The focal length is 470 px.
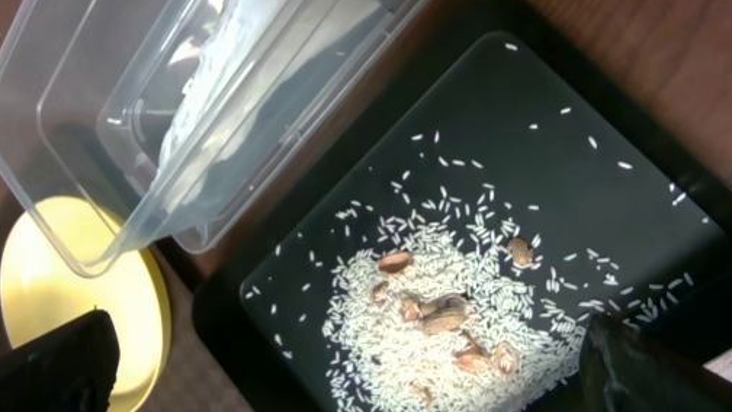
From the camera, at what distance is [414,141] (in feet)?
0.896

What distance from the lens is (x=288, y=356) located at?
1.069 feet

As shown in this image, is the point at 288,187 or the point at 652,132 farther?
the point at 288,187

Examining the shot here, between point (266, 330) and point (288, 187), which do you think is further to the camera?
point (266, 330)

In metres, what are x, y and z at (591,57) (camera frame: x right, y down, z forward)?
(0.113, -0.075, 0.238)

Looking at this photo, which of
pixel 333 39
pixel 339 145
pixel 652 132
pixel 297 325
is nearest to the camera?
pixel 652 132

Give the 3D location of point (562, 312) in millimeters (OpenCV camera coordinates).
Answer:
(104, 56, 258)

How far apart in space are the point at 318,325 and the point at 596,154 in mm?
194

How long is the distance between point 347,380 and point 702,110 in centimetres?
24.7

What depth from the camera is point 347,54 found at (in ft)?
0.892

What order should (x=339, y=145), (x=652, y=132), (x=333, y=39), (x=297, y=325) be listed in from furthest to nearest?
(x=297, y=325) > (x=339, y=145) > (x=333, y=39) > (x=652, y=132)

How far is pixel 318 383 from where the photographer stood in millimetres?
320

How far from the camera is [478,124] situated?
0.851 ft

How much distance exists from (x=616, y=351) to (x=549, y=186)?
175 millimetres

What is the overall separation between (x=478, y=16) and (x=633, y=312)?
17.3 cm

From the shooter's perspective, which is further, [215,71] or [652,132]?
[215,71]

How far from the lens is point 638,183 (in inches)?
9.34

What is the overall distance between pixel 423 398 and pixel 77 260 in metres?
0.213

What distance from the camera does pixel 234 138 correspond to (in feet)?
0.967

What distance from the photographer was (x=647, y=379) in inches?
3.15

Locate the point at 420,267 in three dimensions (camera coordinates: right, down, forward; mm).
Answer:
(32, 36, 281)

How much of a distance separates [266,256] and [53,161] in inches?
5.76

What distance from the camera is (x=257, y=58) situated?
0.253m
